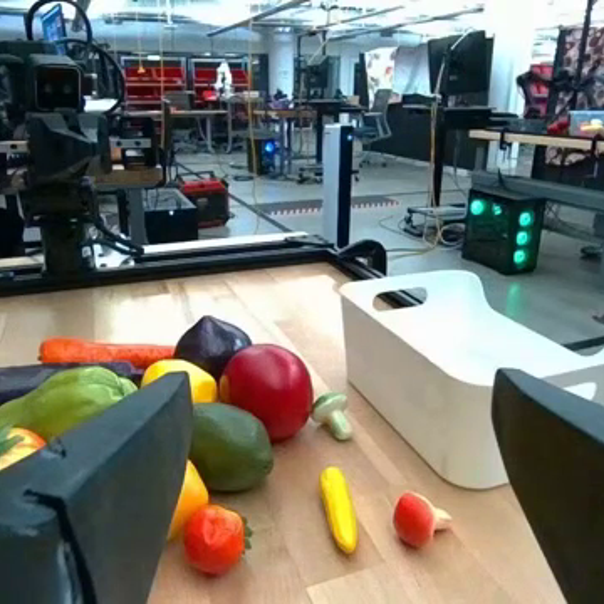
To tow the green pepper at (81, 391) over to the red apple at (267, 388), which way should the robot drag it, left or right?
right
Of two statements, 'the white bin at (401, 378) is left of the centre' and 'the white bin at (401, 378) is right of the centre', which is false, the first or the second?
the first
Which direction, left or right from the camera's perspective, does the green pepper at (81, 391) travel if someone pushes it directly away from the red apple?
left
